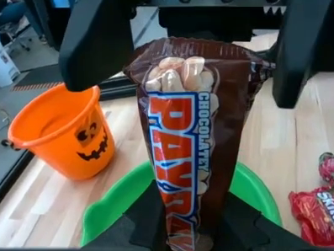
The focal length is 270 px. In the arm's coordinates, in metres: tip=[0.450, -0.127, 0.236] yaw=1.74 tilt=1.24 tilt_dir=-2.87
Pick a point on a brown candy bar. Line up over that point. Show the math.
Brown candy bar: pixel (182, 133)
Where the gripper would land: (183, 191)
Offset right in the image ~ 0.008 m
Offset up in the image ~ -0.016 m (as if seen from straight overhead; perspective puts the point's pixel above the landing spot)
Image right, in the arm's axes = (cos(yaw), sin(yaw)) = (cos(1.74), sin(1.74)) = (-0.168, 0.986)
Image up, in the arm's axes = (-sin(yaw), cos(yaw)) = (-0.986, -0.168)
Move = offset right * image right + offset up * image up = 0.008 * (-0.168, 0.986) + (-0.016) * (-0.986, -0.168) = (0.014, 0.011) m
New position = tip + move = (0.450, -0.127) + (0.014, 0.011) = (0.464, -0.116) m
Length of the move = sqrt(0.014**2 + 0.011**2) = 0.018 m
Already lined up (within 0.02 m)? 0.018 < 0.02, so yes
